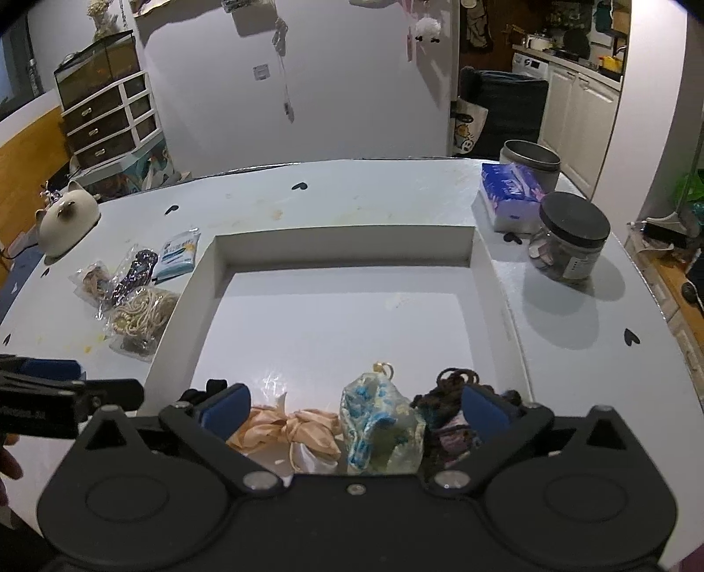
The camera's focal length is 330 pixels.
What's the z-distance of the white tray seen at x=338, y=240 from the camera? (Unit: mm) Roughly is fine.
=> 382 millimetres.
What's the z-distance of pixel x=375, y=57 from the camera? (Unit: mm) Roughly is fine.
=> 890 millimetres.
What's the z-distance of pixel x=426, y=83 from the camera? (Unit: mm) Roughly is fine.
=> 958 millimetres.
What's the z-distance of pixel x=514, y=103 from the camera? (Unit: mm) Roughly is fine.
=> 1009 millimetres.
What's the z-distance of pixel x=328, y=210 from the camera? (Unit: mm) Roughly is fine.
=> 485 millimetres.
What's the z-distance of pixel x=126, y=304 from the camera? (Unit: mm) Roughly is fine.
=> 346 millimetres.
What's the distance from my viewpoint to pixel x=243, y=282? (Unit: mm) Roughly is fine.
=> 393 millimetres.
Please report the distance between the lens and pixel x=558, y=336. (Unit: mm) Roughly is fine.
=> 311 millimetres.
